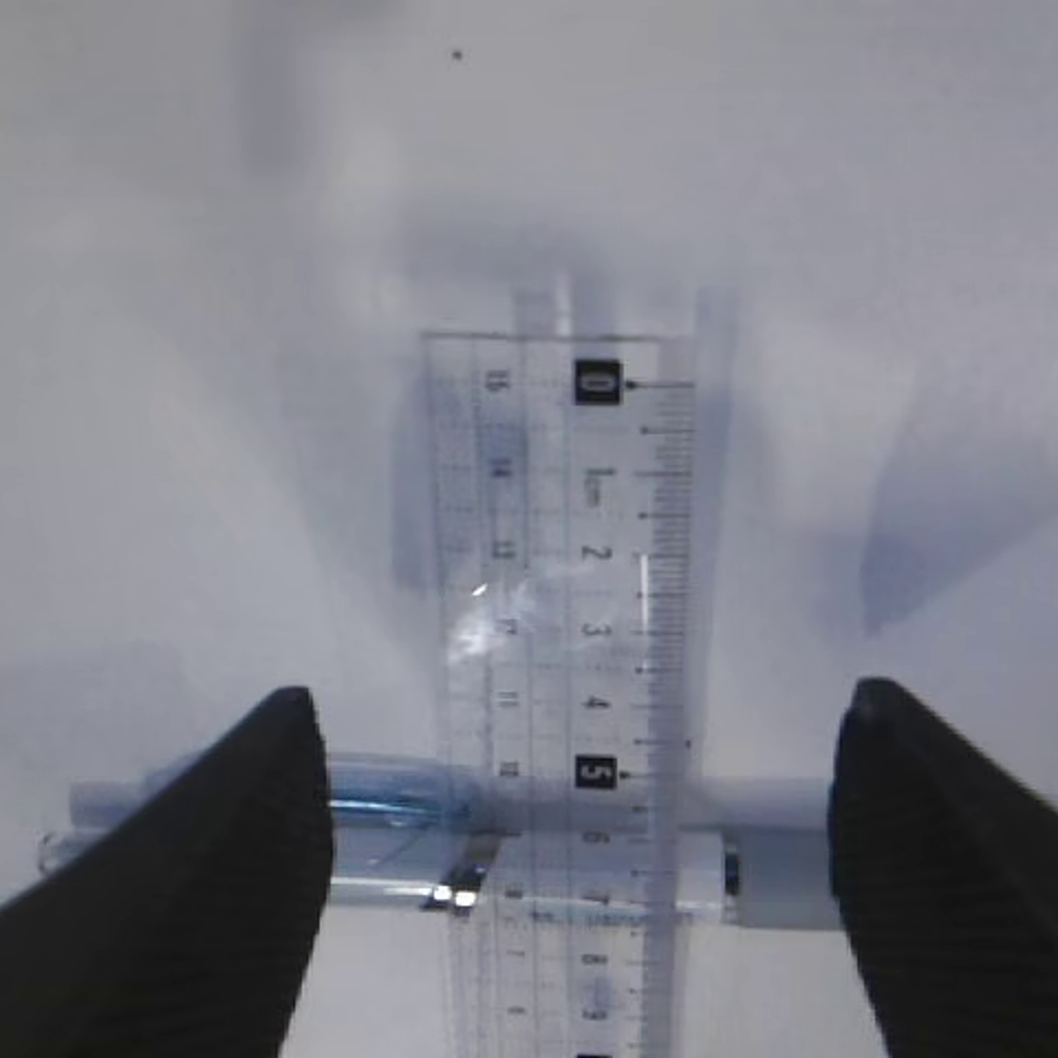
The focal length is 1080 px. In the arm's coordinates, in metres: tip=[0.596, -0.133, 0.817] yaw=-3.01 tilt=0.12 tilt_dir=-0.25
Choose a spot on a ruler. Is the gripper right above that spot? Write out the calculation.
Ruler: pixel (560, 435)
Going straight down, the gripper lands at: (575, 685)
Offset right in the picture ≈ -0.001 m
Offset up in the picture ≈ 0.031 m
Picture right, in the arm's axes = (cos(yaw), sin(yaw)) = (cos(-3.01), sin(-3.01)) = (-0.991, -0.131)
Picture up, in the arm's axes = (-sin(yaw), cos(yaw)) = (0.131, -0.991)
Move = offset right × picture right + offset up × picture up = -0.001 × (-0.991, -0.131) + 0.031 × (0.131, -0.991) = (0.005, -0.031) m
Goal = tip + move = (0.596, -0.133) + (0.005, -0.031) = (0.601, -0.164) m
Distance to move = √(0.005² + (-0.031)²) = 0.031 m
Lined up (within 0.02 m)? 0.031 ≥ 0.02, so no
